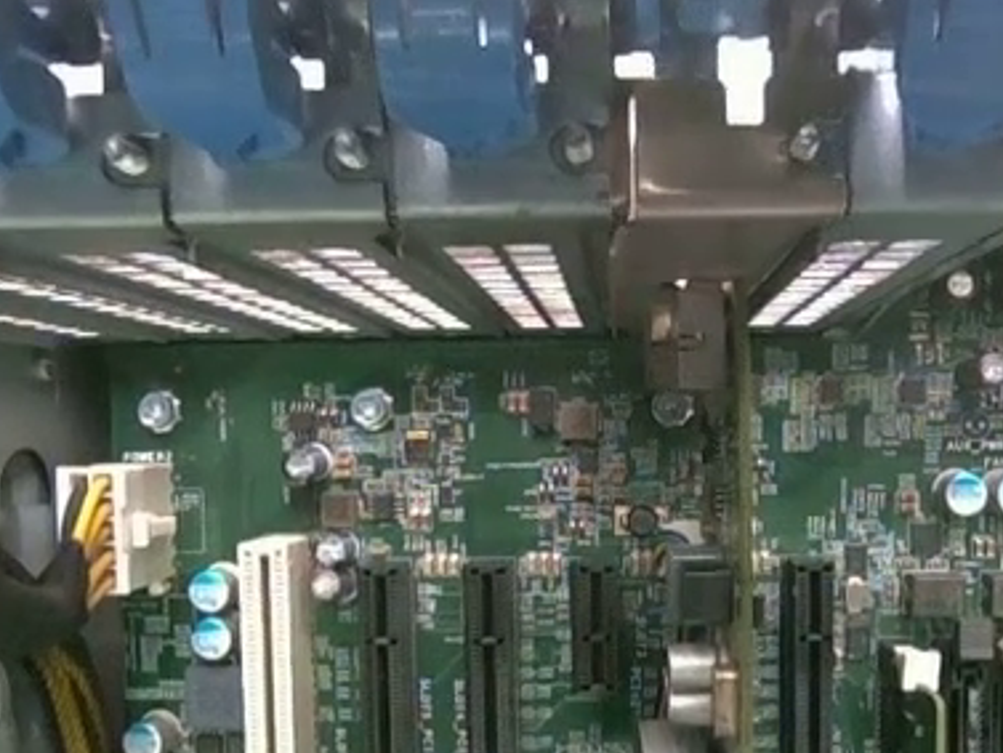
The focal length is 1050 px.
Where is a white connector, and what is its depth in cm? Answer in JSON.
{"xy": [142, 488], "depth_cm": 19.1}
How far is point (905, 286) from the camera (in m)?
0.144
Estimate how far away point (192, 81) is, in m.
0.082
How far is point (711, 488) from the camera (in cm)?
20.5
